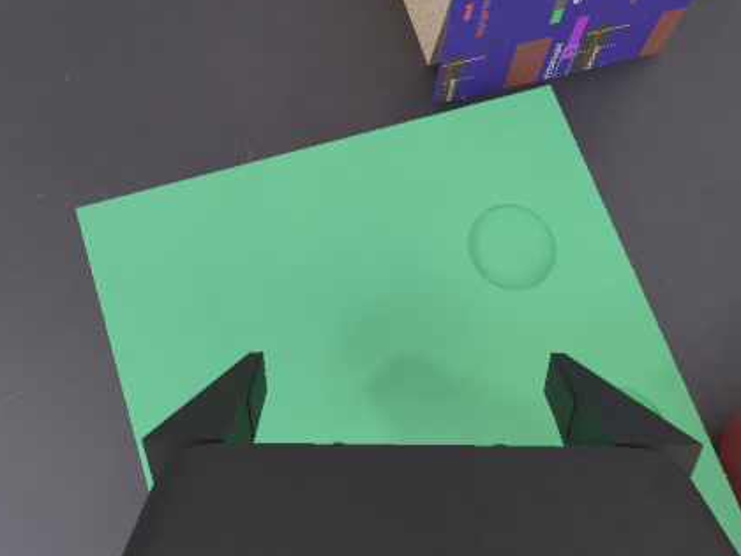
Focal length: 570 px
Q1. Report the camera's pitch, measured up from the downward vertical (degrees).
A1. 18°

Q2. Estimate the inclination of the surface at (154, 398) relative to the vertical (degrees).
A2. 90°

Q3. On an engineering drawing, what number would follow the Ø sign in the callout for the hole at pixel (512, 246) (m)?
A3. 0.036 metres

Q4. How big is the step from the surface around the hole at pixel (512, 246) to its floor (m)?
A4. 0.003 metres

